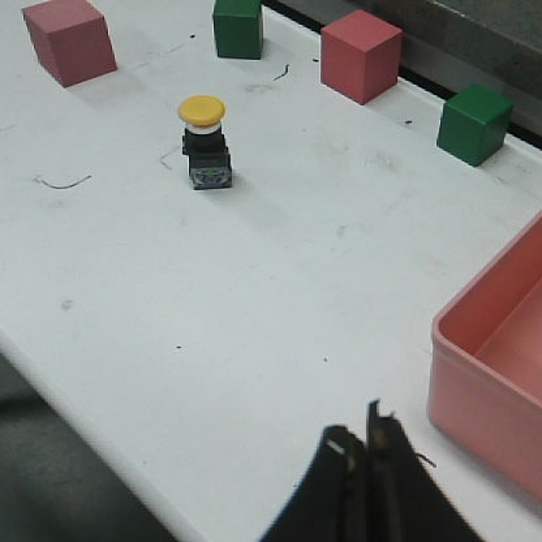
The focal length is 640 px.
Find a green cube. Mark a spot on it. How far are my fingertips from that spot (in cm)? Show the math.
Where the fingertips would meet: pixel (368, 473), depth ≈ 11.7 cm
Green cube: pixel (476, 116), depth ≈ 58.7 cm
Forward = object depth - fingertip depth = 58.7 - 11.7 = 47.0 cm
Right of the fingertips ≈ 11.0 cm
Down from the fingertips ≈ -19.7 cm
Straight-line distance = sqrt(forward^2 + right^2 + down^2) = sqrt(47.0^2 + 11.0^2 + (-19.7)^2) = 52.1 cm
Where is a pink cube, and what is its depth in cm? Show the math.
Pixel: (360, 44)
Edge pixels: (322, 56), (399, 58)
Size in pixels = sqrt((399 - 322)^2 + (58 - 56)^2) = 77 px
Real size ≈ 7.9 cm
Depth = focal length * real size / size in pixels = 640 * 7.9 / 77 = 65.7 cm
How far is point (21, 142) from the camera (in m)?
0.60
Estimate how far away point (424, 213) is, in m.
0.57
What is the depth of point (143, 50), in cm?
71.3
